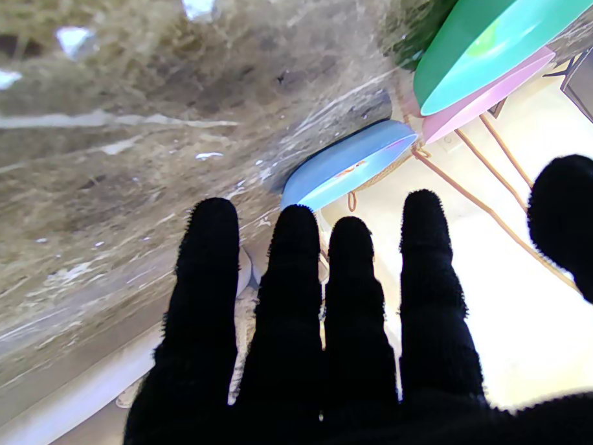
[request] Work out how far the point at x=450, y=174 is from the camera's viewpoint. Answer in cm. Leave out the unit.
[reply] 67.4
[request] the point at x=6, y=67 vs the point at x=366, y=166, which is further away
[reply] point at x=366, y=166
[request] What's the as-the-crow-flies distance from the point at x=6, y=67 to the point at x=450, y=174? Answer in cm. Leave out the unit.
[reply] 70.2
[request] The point at x=386, y=48 — depth? Answer in cm. Leave out the unit.
[reply] 16.3
[request] What's the depth of the point at x=243, y=273 in this frame? Answer in cm. Leave out the unit.
[reply] 56.2
